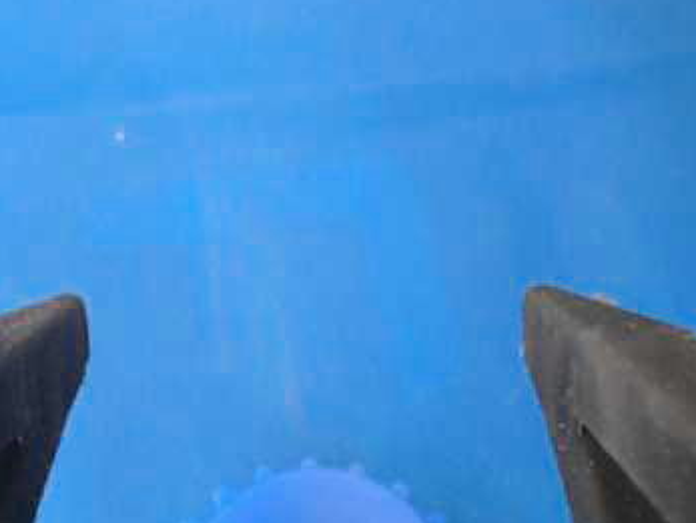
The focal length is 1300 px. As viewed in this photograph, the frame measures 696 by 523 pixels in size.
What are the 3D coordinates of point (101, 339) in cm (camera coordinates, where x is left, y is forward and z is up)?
(5.9, 30.8, -1.9)

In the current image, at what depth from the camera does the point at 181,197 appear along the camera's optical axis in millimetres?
332

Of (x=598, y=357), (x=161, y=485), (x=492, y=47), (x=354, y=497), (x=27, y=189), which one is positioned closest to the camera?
(x=598, y=357)

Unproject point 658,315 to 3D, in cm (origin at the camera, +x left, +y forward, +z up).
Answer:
(-7.6, 32.1, -1.3)

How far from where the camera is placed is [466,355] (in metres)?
0.31

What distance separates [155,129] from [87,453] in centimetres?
9.4

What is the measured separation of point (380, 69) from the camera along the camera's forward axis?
0.36 metres

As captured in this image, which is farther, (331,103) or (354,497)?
(331,103)

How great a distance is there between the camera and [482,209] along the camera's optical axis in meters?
0.34

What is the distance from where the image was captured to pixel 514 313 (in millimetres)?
319

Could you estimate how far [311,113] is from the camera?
1.144ft

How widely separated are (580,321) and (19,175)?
0.23 m

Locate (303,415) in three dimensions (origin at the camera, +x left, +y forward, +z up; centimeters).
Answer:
(1.0, 30.1, -3.6)

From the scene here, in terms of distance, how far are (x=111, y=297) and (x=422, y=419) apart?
0.264 feet

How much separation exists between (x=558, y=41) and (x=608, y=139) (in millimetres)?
36

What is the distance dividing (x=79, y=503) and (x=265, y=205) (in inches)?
3.56

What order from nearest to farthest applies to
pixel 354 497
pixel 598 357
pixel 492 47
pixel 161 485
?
pixel 598 357
pixel 354 497
pixel 161 485
pixel 492 47

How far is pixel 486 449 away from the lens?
29.9 centimetres

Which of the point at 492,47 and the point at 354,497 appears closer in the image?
the point at 354,497

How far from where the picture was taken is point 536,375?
5.88 inches

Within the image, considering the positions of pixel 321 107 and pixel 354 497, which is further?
pixel 321 107

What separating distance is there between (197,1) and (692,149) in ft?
0.47

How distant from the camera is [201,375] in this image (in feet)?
1.00
